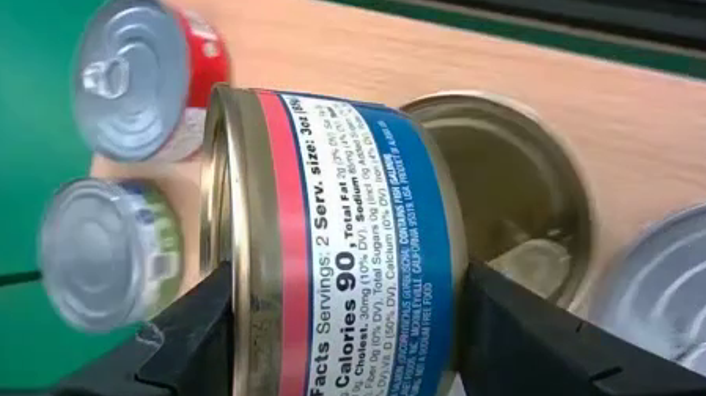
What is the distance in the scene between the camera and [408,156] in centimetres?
10.3

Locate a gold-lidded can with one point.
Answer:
(499,201)

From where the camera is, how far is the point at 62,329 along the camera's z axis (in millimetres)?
401

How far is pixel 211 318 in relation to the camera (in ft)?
0.246

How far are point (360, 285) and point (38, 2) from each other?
1.456 ft

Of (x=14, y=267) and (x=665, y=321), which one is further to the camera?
(x=14, y=267)

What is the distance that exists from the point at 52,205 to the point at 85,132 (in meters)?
0.049

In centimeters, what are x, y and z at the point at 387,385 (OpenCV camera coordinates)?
(0.6, 3.5, 9.6)

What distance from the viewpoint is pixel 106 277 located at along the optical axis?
0.260 meters

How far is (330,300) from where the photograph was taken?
0.294ft

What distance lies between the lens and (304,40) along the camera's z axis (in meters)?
0.237

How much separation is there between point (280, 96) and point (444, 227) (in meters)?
0.043

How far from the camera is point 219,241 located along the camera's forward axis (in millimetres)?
135

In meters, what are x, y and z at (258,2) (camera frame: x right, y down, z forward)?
(-0.046, -0.096, 0.248)

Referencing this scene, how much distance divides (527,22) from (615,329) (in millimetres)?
133

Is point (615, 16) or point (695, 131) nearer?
point (695, 131)

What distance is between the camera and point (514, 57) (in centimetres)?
19.6

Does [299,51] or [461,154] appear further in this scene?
[299,51]
